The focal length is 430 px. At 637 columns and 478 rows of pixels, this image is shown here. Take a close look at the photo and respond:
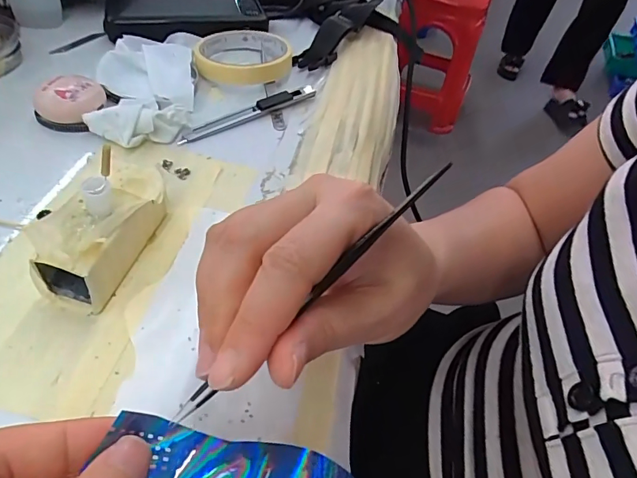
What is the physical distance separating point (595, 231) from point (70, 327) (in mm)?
263

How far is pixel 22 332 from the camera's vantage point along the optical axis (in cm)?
19.3

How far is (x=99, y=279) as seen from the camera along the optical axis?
0.20 metres

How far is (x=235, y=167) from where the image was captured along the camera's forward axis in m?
0.30

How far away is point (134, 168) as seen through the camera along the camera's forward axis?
0.772 ft

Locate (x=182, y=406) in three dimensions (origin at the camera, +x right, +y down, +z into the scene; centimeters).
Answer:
(-6.1, 7.5, 18.5)

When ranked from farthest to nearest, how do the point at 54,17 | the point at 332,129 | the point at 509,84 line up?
1. the point at 509,84
2. the point at 54,17
3. the point at 332,129

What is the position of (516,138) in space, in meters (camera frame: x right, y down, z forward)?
(0.891, -0.456, 2.041)

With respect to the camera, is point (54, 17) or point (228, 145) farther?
point (54, 17)

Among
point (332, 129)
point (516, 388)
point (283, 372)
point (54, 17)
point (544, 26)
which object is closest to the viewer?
point (283, 372)

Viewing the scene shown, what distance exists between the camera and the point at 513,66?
237.4 cm

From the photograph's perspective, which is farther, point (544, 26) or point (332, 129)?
point (544, 26)

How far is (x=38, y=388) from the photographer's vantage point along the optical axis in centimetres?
17.8

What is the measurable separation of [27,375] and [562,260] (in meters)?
0.27

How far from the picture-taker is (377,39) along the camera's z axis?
0.48 metres

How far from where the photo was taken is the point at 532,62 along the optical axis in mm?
2208

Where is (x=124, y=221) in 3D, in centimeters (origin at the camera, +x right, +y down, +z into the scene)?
(-9.9, -0.9, 20.8)

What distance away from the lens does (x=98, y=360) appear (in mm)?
191

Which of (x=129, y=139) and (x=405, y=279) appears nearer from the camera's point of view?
(x=405, y=279)

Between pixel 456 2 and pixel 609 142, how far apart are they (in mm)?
1673

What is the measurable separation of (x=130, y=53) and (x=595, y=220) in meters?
0.37

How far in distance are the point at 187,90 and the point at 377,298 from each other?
0.27 meters

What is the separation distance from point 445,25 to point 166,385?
181.8 centimetres
